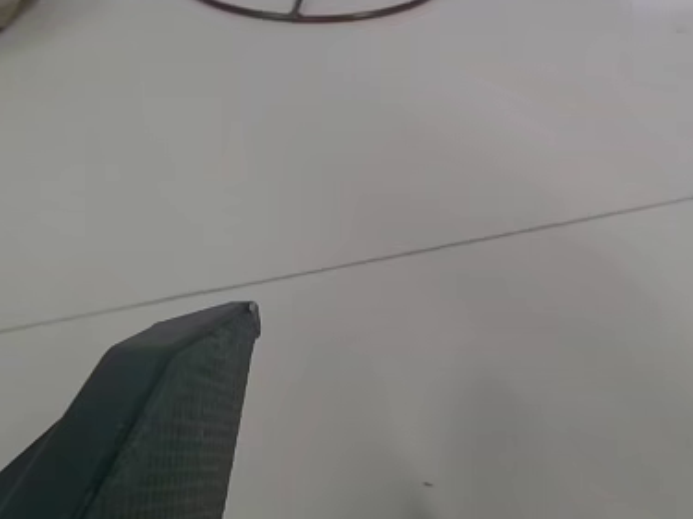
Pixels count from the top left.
How far into the scene is the point at 387,499, counting from the camera?
A) 60.8 centimeters B) 31.9 centimeters C) 8.8 centimeters D) 16.8 centimeters
D)
Let me check the distance from the point at 392,4 to the point at 387,499.
A) 12.7 centimeters B) 19.8 centimeters C) 31.0 centimeters
C)
The point at 19,67 is how far from the camera?
A) 35.5 centimeters B) 16.9 centimeters C) 8.1 centimeters
A)
Which is closer to where the photo was taken from, the point at 377,425 or the point at 425,4?
A) the point at 377,425 B) the point at 425,4
A)
